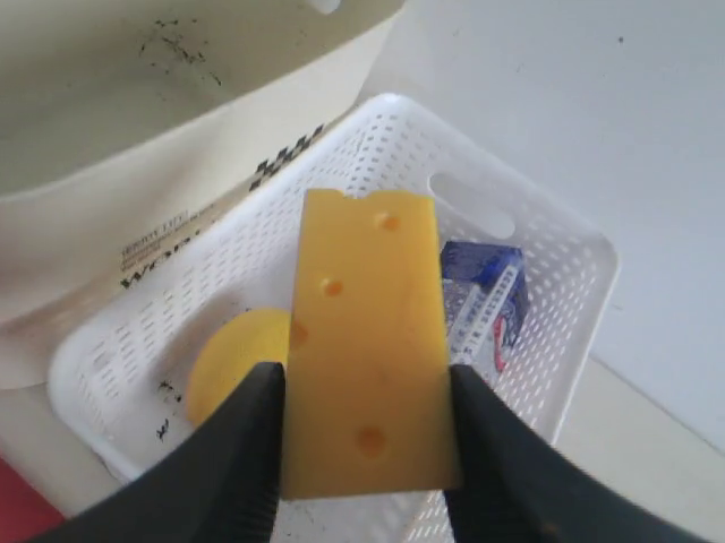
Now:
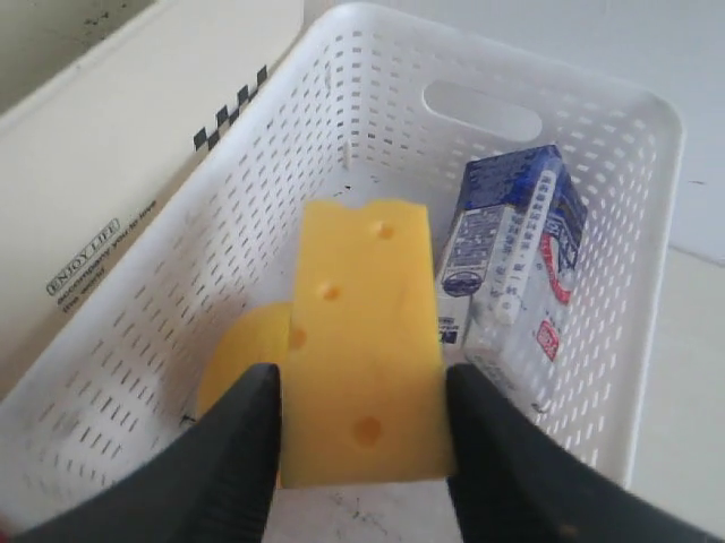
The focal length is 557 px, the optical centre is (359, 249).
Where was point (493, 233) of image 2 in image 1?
[460, 302]
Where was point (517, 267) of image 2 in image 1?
[475, 334]
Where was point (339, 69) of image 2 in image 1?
[369, 138]
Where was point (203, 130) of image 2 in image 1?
[266, 161]
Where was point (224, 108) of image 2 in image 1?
[286, 148]
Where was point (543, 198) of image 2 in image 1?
[504, 286]
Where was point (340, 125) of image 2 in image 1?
[354, 179]
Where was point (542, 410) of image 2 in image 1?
hidden
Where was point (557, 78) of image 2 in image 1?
[537, 199]
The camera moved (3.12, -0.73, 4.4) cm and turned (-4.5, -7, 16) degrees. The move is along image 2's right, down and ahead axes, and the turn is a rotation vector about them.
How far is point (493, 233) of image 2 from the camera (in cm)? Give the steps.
Match in image 1: (460, 302)
Lens distortion: small
Without the rotation = (460, 302) rotated by (4.5, 7, -16) degrees = (536, 219)
Shift in x = 536 - 493 = 43 px
Pixels from centre = 536 - 359 = 177 px
Depth = (focal length * move right - pixels from centre * move ahead) / shift = (557 * 3.12 - 177 * 4.4) / 43 = (1737.84 - 778.8) / 43 = 959.04 / 43 = 22.3 cm
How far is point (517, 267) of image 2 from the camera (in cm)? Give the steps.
Match in image 1: (475, 334)
Lens distortion: small
Without the rotation = (475, 334) rotated by (4.5, 7, -16) degrees = (560, 247)
Shift in x = 560 - 517 = 43 px
Pixels from centre = 560 - 359 = 201 px
Depth = (focal length * move right - pixels from centre * move ahead) / shift = (557 * 3.12 - 201 * 4.4) / 43 = (1737.84 - 884.4) / 43 = 853.44 / 43 = 19.8 cm
